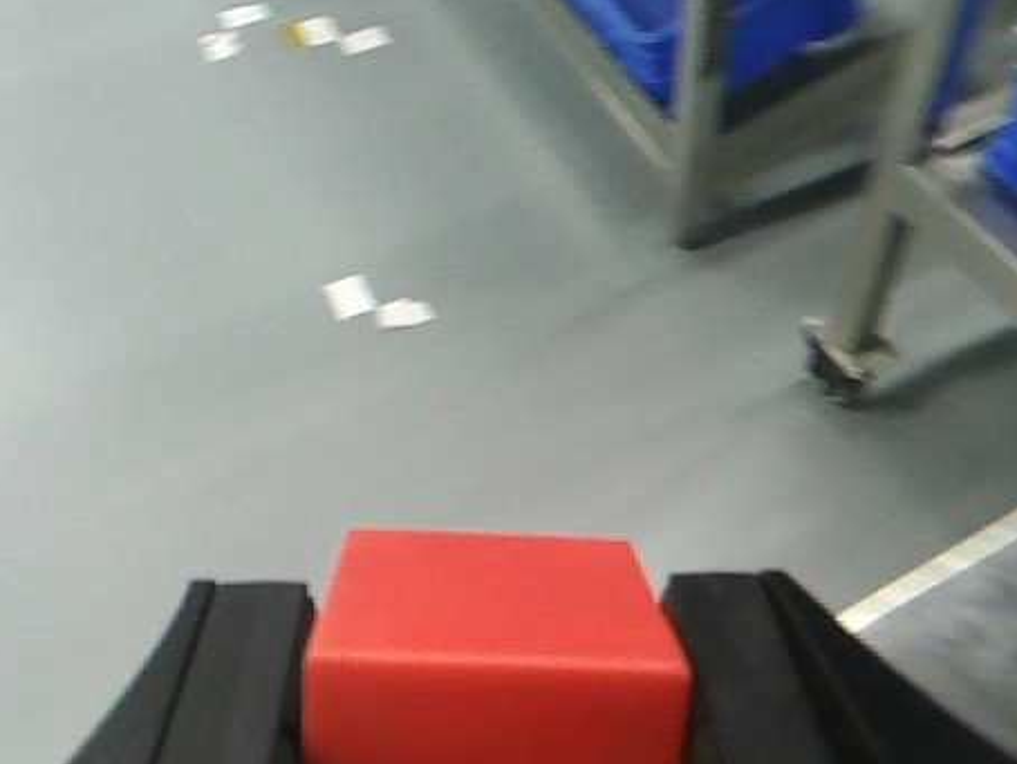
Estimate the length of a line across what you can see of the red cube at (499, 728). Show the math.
Physical size ~ 3.4 cm
Edge pixels: (303, 728), (684, 728)
Size in the image = 684 - 303 = 381 px
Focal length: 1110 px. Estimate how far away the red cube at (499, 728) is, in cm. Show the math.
Depth = focal length * physical size / size in the image = 1110 * 3.4 / 381 = 9.9 cm
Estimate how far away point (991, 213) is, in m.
1.016
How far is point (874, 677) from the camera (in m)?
0.094
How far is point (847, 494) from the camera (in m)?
1.113
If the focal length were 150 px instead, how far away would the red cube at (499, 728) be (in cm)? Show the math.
Depth = focal length * physical size / size in the image = 150 * 3.4 / 381 = 1.3 cm
